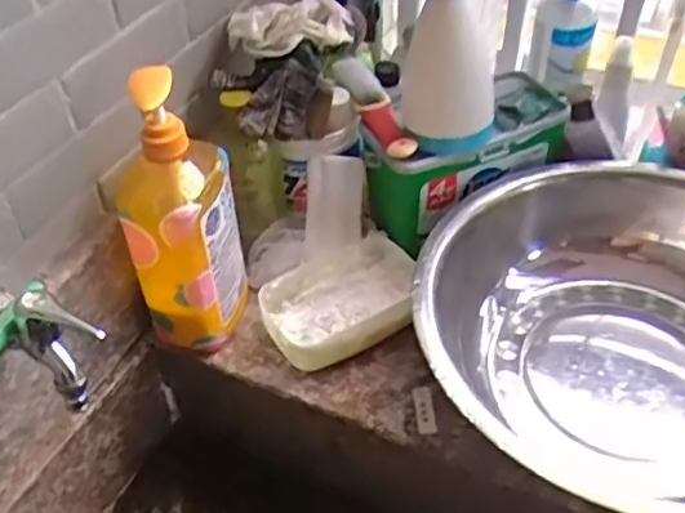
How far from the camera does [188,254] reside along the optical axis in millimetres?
610

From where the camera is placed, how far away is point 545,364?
67.3 centimetres

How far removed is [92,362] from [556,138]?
48.1 centimetres

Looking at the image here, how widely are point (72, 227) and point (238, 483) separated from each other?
35.2 centimetres

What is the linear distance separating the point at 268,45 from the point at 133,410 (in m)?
0.373

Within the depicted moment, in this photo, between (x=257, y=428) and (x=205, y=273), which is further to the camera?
(x=257, y=428)

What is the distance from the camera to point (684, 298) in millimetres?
700

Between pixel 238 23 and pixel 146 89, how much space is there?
0.181 m

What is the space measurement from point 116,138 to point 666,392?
0.501 meters

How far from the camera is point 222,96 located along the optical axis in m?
0.677

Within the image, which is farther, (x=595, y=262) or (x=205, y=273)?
(x=595, y=262)

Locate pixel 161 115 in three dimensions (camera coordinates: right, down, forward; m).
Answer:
(-0.137, -0.107, 0.573)

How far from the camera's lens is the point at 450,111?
0.772 m

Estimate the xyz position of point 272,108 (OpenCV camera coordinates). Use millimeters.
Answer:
(-62, -131, 671)

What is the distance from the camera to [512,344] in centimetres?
68.4

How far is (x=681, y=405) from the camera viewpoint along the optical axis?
63.3cm

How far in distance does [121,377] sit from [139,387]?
5.1 centimetres

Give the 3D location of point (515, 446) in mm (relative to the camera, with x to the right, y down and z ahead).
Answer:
(117, 129, 516)

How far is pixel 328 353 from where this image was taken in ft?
2.146

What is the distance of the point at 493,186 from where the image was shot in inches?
27.43

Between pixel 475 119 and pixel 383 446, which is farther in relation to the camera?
pixel 475 119
